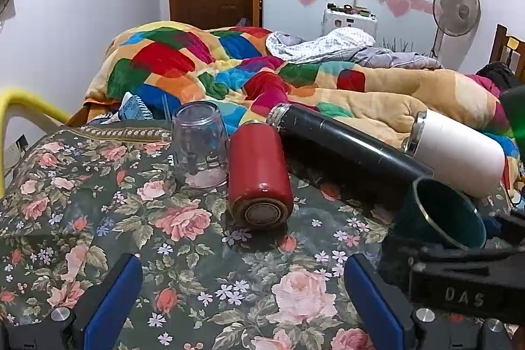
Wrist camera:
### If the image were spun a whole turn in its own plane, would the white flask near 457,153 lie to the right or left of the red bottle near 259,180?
right

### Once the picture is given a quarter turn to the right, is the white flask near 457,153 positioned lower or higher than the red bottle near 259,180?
lower

